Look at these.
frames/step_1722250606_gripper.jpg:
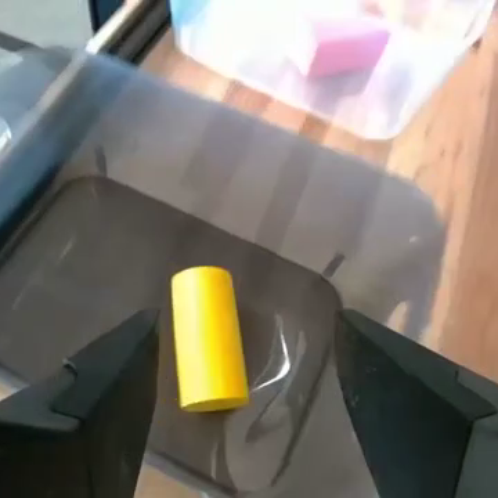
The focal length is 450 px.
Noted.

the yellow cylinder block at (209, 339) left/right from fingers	1.2 cm left
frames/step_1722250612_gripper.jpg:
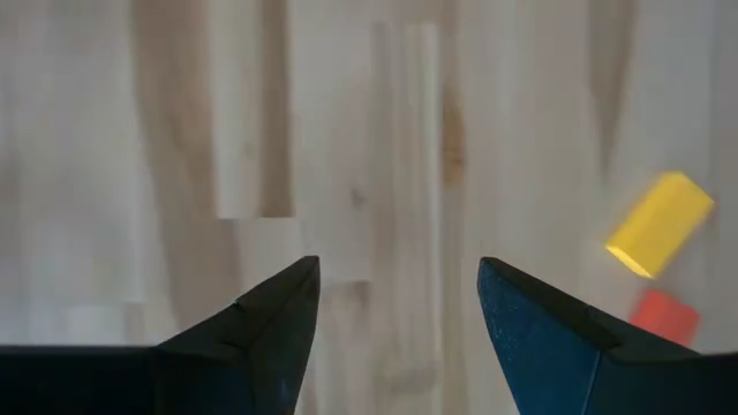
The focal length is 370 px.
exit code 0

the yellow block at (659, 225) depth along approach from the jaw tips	11.0 cm
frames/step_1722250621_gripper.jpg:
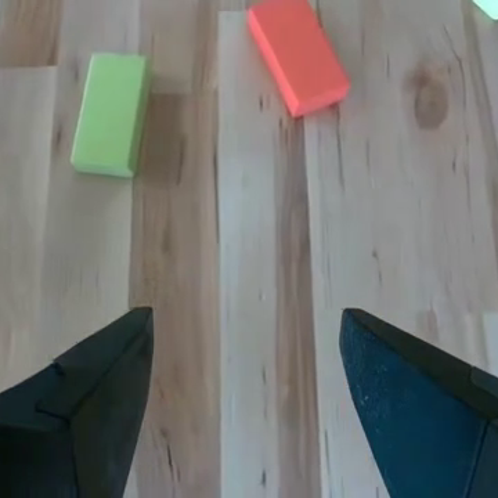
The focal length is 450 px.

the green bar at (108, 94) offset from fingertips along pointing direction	13.9 cm
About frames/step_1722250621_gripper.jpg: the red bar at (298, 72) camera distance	22.0 cm
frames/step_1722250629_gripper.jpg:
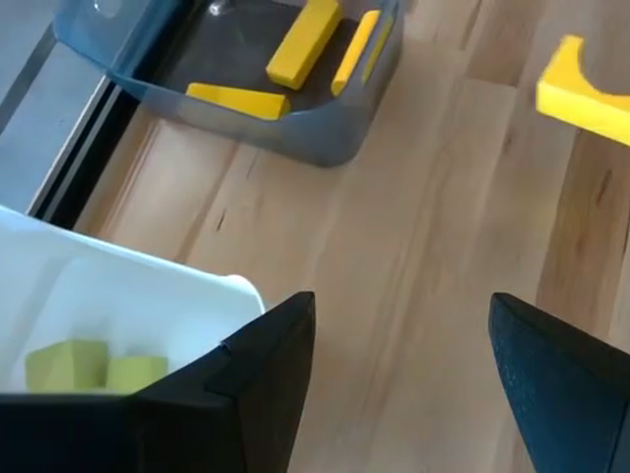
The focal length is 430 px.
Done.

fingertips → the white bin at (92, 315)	25.9 cm
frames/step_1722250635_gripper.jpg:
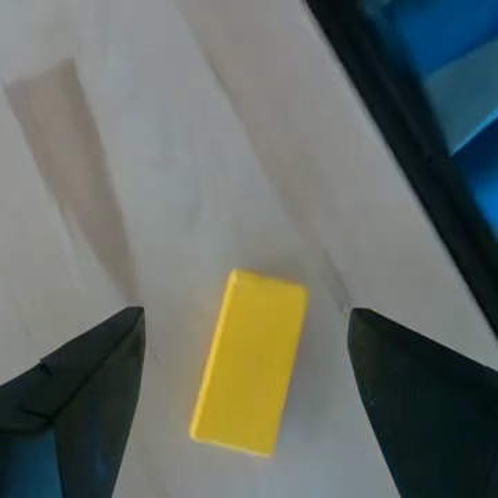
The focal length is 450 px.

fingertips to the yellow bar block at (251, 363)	4.9 cm
